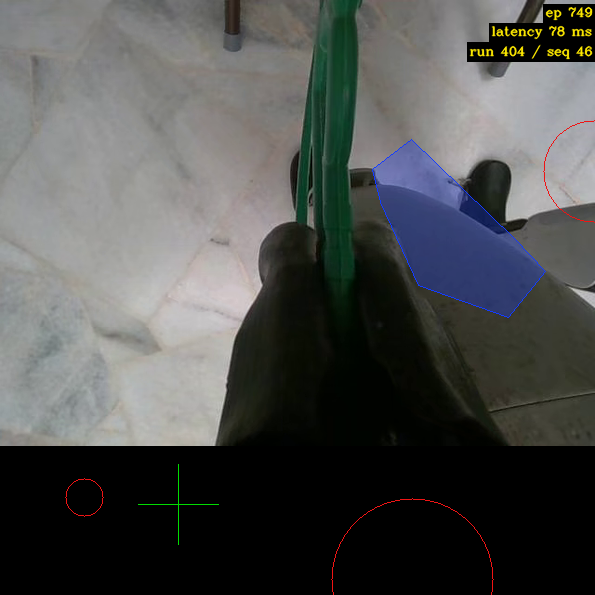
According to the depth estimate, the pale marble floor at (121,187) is 59.7 cm from the camera.
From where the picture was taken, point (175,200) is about 59.9 cm away.
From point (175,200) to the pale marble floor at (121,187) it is 9.0 cm.
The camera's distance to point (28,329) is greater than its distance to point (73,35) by 10.3 cm.
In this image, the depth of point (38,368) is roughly 66.8 cm.
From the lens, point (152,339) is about 65.9 cm away.
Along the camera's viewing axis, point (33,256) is 62.2 cm out.
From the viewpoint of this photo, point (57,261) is 62.4 cm away.
